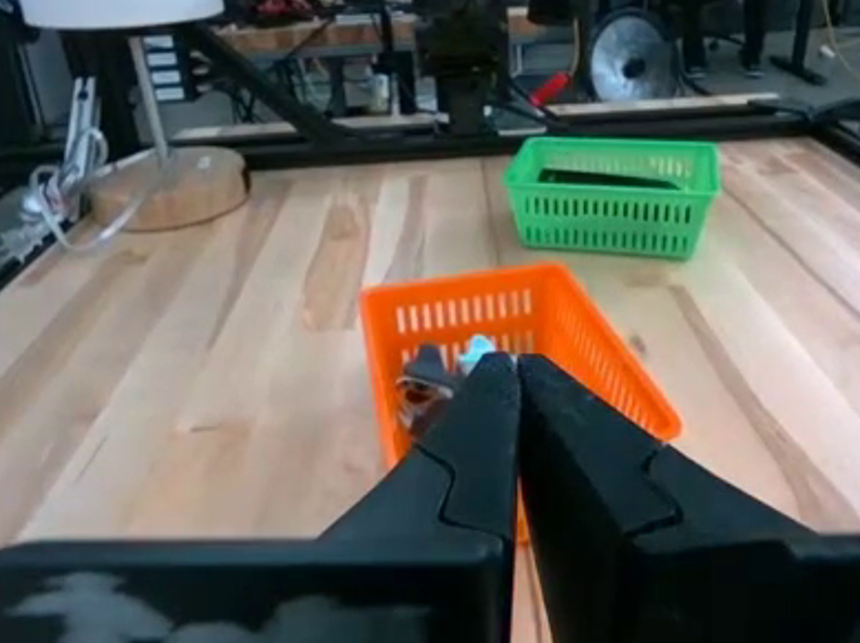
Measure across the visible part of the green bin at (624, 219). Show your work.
Real size ≈ 14.2 cm
Opposite edges: (509, 193), (710, 201)
Size in the image = √((710 − 509)² + (201 − 193)²) = 201 px
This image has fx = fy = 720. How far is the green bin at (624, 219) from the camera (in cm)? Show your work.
Distance = focal length × real size / size in the image = 720 × 14.2 / 201 = 50.9 cm
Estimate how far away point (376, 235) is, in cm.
58.2
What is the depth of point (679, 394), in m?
0.381
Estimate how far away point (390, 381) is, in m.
0.371
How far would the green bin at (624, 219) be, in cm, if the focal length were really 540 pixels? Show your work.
Distance = focal length × real size / size in the image = 540 × 14.2 / 201 = 38.1 cm
